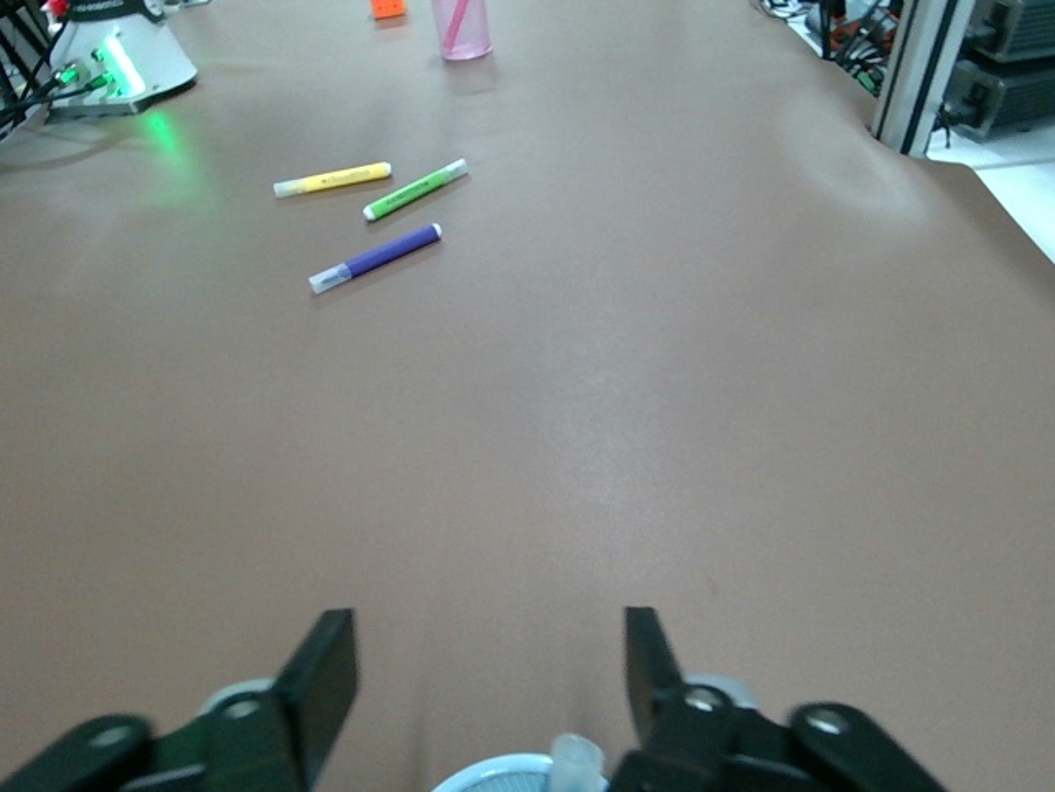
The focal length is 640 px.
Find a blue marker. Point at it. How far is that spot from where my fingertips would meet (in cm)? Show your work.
Where the fingertips would meet: at (489, 631), depth ~ 16.4 cm
Blue marker: at (398, 248), depth ~ 59.0 cm
Forward = object depth - fingertip depth = 59.0 - 16.4 = 42.6 cm
Right of the fingertips ~ -11.2 cm
Down from the fingertips ~ -19.9 cm
Distance = sqrt(forward**2 + right**2 + down**2) = sqrt(42.6**2 + (-11.2)**2 + (-19.9)**2) = 48.3 cm
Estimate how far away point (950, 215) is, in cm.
54.8
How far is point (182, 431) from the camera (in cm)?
46.0
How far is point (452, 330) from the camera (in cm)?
51.0
